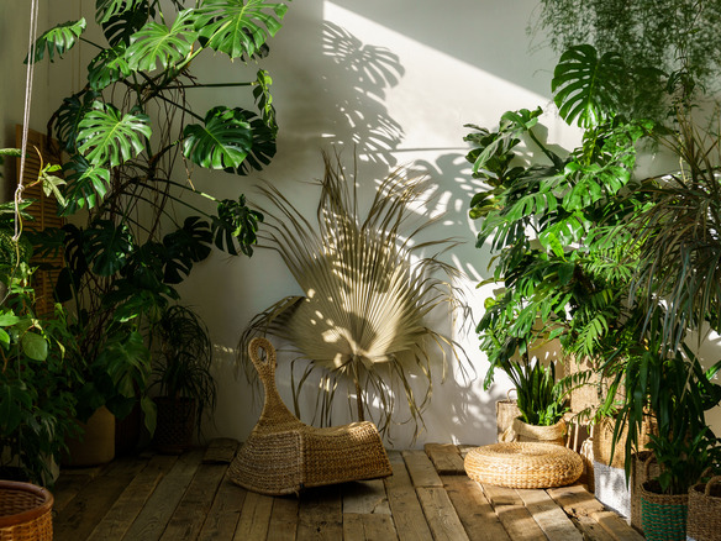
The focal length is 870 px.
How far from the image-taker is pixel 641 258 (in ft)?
9.51

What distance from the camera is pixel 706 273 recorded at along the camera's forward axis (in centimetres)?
268

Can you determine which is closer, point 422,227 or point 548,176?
point 548,176

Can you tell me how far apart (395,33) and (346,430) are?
7.30 ft

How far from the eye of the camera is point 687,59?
9.11 feet

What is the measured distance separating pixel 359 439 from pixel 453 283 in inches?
49.8

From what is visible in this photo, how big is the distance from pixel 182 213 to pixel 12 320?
6.25 feet

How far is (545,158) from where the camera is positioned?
15.7 ft

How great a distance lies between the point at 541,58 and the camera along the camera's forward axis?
15.8ft

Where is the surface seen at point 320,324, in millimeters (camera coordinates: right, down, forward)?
(-216, 290, 4673)

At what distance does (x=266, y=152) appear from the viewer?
444 cm

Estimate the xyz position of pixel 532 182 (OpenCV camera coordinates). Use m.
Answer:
(0.78, -0.40, 3.92)

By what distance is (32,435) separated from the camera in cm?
306

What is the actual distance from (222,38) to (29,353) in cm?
157

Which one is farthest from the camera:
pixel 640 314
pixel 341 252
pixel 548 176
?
pixel 341 252

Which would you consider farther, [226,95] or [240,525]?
[226,95]

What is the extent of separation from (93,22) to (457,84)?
80.1 inches

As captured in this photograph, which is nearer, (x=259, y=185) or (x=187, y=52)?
(x=187, y=52)

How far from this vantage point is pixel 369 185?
482 centimetres

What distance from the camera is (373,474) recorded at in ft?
12.7

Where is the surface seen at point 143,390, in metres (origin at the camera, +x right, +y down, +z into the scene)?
(-0.95, 0.53, 3.82)

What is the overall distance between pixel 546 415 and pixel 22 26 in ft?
10.1

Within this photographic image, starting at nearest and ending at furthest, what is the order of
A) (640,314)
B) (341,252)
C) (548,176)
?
1. (640,314)
2. (548,176)
3. (341,252)
